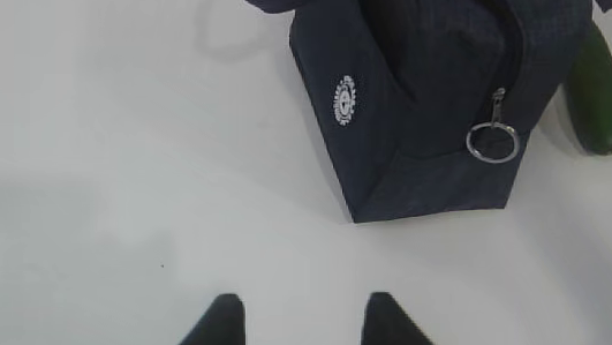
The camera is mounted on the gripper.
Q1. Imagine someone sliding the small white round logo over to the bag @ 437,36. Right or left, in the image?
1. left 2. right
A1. 2

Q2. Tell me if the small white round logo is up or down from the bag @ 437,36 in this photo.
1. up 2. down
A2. 2

